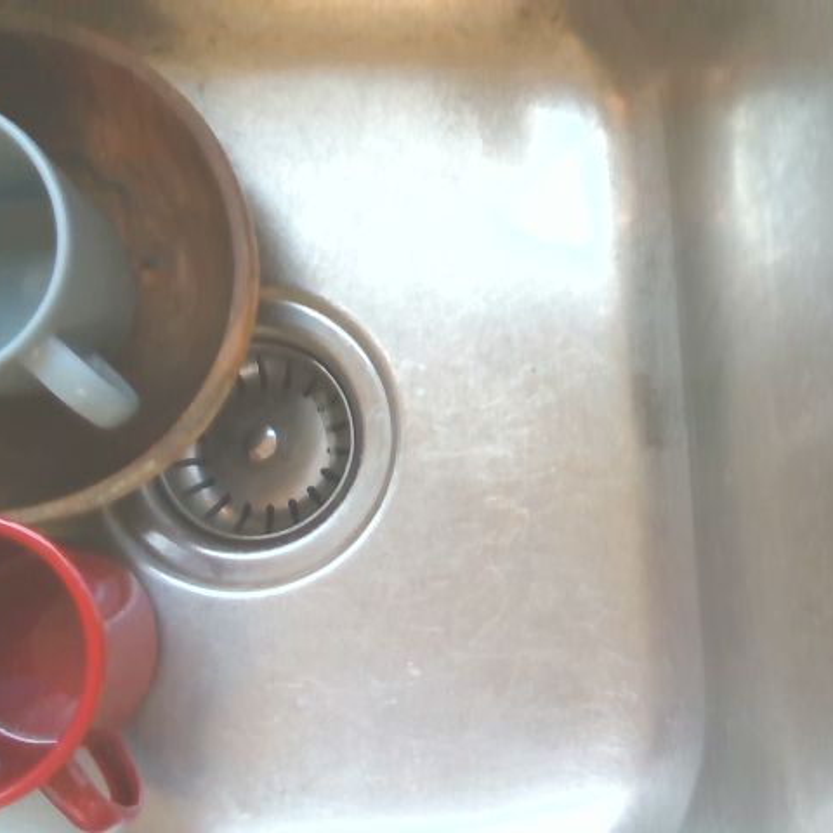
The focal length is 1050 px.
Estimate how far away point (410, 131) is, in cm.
40.9
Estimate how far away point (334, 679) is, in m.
0.395
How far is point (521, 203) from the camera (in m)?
0.408
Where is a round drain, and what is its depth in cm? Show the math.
Location: (269, 469)
Opposite edges: (219, 534), (331, 375)
Span in pixels = sqrt((331 - 219)^2 + (534 - 375)^2) = 194 px
Real span ≈ 7.4 cm
Depth = focal length * real span / span in pixels = 1050 * 7.4 / 194 = 40.1 cm
